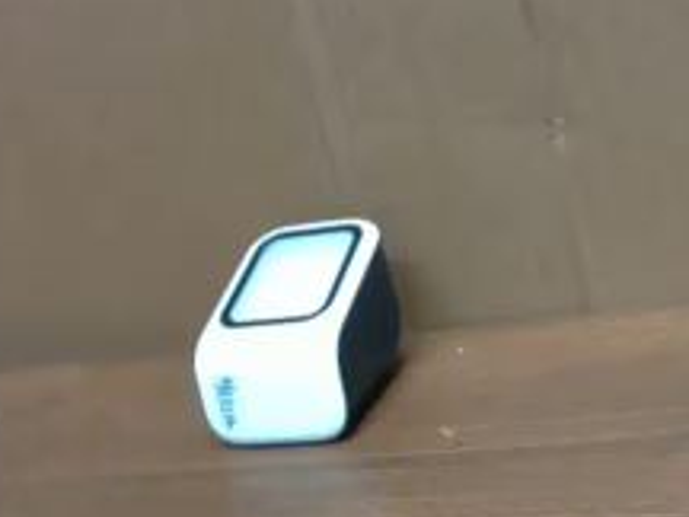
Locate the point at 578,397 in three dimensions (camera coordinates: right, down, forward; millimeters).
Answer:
(127, 75, 548)

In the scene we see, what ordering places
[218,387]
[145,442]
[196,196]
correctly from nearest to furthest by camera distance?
[218,387], [145,442], [196,196]

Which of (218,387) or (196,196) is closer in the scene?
(218,387)

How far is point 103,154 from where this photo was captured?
764 millimetres

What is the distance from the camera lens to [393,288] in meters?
0.641

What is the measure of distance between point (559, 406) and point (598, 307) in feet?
0.412

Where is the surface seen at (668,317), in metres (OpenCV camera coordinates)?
(0.197, 0.035, 0.609)

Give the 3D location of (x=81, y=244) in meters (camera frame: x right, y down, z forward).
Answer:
(-0.184, -0.008, 0.804)

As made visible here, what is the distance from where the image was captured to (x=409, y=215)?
0.680m

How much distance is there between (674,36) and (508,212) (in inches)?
5.89

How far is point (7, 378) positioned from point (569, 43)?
51.1 cm

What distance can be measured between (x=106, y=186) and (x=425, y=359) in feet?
0.877

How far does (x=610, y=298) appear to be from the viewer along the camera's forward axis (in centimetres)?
64.3

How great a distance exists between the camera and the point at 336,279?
23.68 inches

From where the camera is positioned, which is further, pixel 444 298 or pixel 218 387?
pixel 444 298

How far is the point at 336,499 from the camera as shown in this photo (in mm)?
521

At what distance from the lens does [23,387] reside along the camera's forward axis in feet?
2.692

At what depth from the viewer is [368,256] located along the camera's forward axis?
609 mm

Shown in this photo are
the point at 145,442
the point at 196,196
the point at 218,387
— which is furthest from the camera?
the point at 196,196

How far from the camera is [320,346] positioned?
0.563 m

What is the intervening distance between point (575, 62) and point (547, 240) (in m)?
0.113

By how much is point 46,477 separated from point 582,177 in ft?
1.202
